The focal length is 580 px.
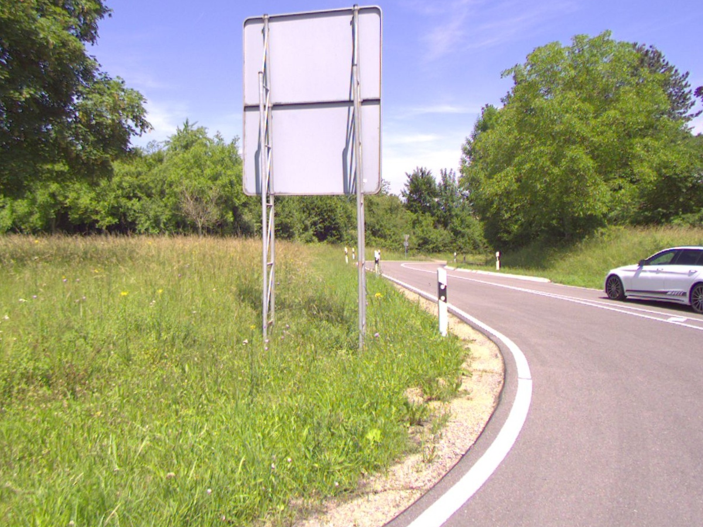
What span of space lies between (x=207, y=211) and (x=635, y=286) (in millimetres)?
32038

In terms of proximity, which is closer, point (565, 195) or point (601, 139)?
point (601, 139)

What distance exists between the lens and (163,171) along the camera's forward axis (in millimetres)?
45567

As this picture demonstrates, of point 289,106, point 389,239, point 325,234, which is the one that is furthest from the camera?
point 389,239

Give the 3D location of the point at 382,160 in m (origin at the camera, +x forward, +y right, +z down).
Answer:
(8.09, 0.41, -1.37)

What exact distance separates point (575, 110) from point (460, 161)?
23733 mm

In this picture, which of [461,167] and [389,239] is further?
[389,239]

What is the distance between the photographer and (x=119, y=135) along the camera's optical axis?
14360 mm

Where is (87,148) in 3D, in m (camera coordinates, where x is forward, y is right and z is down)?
(13.17, -6.36, -2.66)

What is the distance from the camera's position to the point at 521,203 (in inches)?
1665

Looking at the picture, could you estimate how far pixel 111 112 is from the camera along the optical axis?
13316 millimetres

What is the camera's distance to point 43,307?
6345mm

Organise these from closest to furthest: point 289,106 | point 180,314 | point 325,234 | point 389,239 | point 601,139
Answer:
1. point 180,314
2. point 289,106
3. point 601,139
4. point 325,234
5. point 389,239

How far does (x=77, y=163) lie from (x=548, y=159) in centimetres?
2362

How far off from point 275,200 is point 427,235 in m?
70.1

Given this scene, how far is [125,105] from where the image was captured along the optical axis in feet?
45.4

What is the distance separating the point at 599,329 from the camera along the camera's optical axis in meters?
10.1

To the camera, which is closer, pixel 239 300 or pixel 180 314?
pixel 180 314

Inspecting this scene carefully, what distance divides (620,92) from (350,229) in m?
36.1

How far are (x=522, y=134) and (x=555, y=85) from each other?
2.93 m

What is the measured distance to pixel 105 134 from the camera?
13.8 m

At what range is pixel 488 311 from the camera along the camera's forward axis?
12.1 meters

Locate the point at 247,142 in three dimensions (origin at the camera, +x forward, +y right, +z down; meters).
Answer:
(8.29, -1.53, -1.70)
